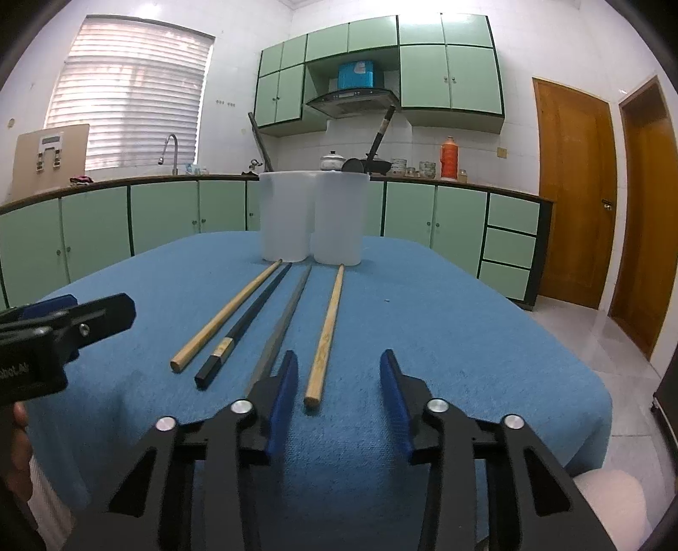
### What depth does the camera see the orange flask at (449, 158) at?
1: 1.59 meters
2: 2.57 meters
1

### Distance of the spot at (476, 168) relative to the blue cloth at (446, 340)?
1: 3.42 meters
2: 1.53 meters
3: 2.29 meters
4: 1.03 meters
3

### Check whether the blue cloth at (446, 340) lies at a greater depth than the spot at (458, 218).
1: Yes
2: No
2

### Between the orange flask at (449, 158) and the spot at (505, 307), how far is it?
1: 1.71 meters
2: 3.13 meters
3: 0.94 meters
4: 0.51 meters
1

